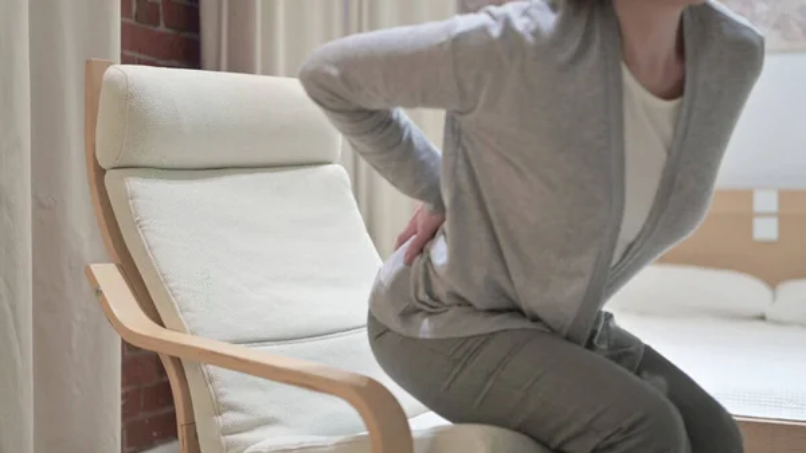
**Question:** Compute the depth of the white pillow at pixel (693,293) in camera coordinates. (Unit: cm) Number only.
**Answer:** 474.9

